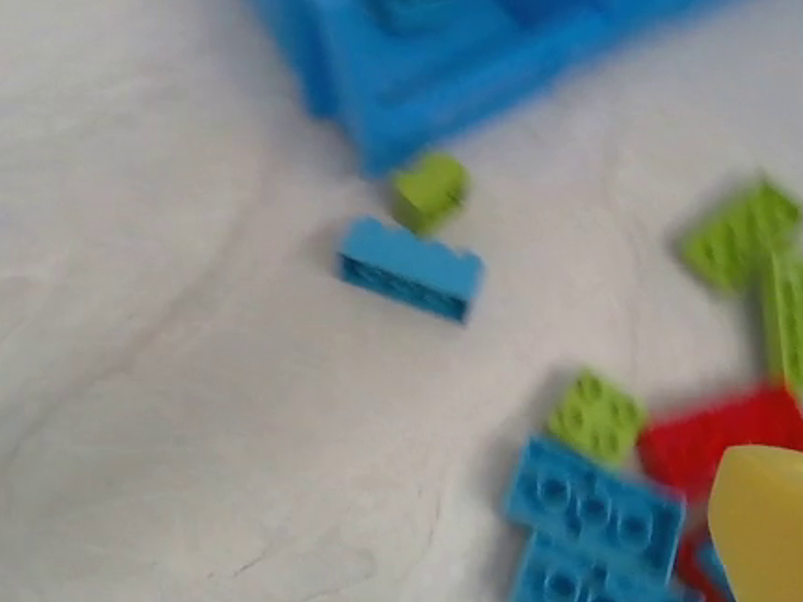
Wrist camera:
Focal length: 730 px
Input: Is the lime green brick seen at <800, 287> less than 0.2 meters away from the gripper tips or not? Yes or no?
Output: no
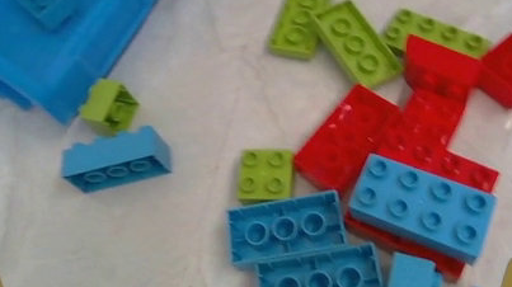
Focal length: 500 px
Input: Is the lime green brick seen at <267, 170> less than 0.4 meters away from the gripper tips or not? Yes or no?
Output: yes
